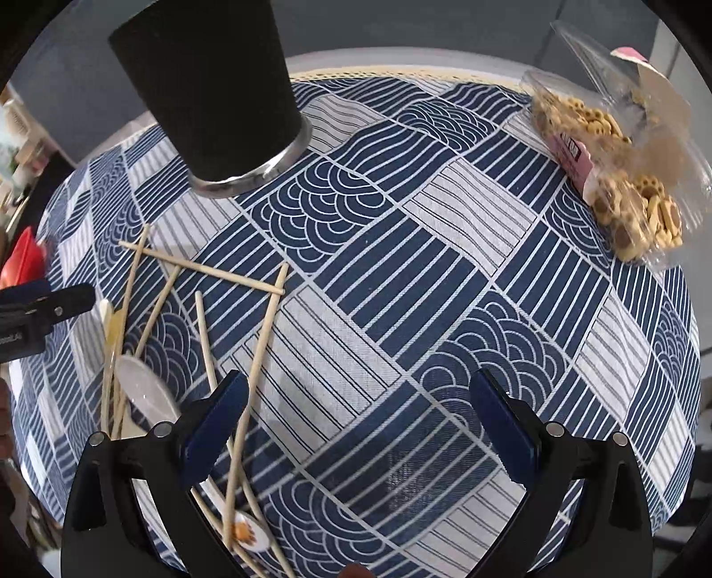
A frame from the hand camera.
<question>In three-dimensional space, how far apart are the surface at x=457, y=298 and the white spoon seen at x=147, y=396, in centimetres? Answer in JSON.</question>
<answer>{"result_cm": 19.1}</answer>
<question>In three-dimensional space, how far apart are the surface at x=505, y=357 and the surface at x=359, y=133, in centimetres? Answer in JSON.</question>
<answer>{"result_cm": 19.4}</answer>
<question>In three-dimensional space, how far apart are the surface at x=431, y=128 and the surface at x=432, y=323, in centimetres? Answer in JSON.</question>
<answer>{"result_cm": 16.5}</answer>
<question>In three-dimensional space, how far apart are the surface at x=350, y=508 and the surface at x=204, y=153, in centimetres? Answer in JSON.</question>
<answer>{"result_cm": 23.5}</answer>
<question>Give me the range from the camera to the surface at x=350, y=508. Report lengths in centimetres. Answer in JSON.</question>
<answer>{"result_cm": 11.1}</answer>
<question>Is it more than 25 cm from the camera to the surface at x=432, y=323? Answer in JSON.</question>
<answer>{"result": false}</answer>
